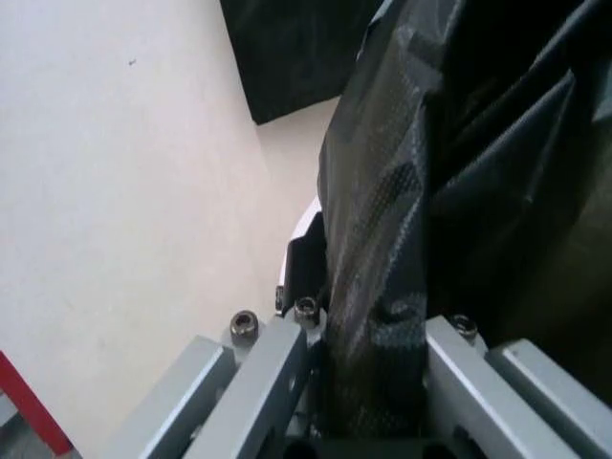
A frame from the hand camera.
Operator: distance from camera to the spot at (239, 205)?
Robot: 16.5 inches
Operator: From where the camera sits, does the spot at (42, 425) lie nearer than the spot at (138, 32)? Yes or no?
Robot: no
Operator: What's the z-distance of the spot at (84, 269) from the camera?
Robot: 15.6 inches
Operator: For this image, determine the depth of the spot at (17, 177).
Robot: 13.6 inches
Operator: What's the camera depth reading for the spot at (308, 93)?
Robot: 14.3 inches
